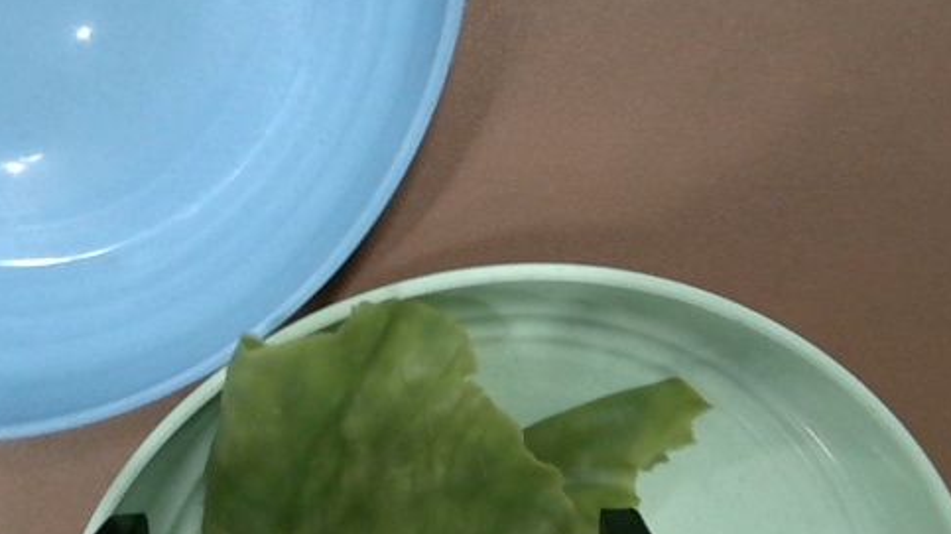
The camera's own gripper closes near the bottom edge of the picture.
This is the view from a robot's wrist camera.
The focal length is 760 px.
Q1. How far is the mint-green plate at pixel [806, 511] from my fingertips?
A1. 0.092 metres.

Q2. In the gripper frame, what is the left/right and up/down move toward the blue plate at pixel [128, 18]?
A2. Left by 0.049 metres, up by 0.105 metres.

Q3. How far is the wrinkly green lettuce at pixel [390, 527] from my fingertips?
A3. 0.021 metres.

